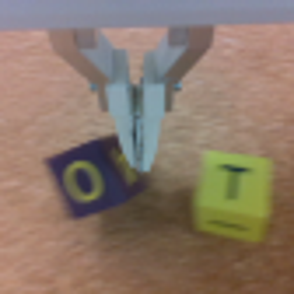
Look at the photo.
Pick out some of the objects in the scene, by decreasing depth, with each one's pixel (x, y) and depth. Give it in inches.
yellow letter block: [232, 201]; 7.1 in
purple letter block: [92, 176]; 7.1 in

